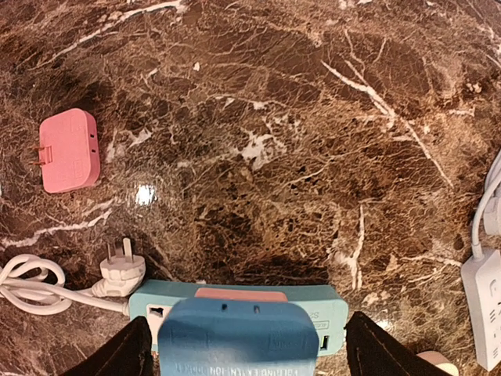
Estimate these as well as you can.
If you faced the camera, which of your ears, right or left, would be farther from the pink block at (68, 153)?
Left
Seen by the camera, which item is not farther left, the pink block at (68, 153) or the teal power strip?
The teal power strip
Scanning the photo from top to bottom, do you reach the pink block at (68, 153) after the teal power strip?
No
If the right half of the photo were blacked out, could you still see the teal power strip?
Yes
